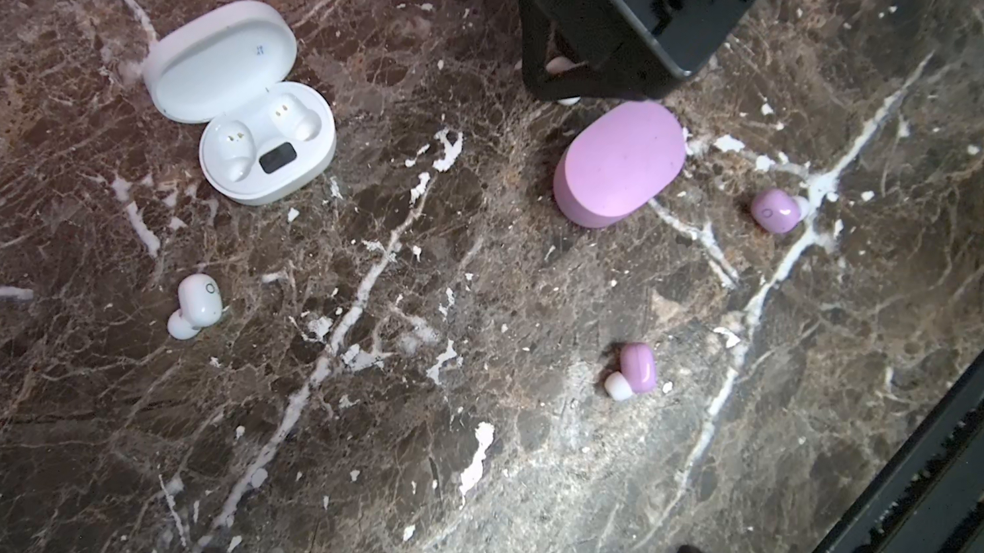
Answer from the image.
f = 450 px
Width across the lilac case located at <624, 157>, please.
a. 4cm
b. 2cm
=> a.
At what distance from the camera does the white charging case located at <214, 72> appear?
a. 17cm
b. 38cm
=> a.
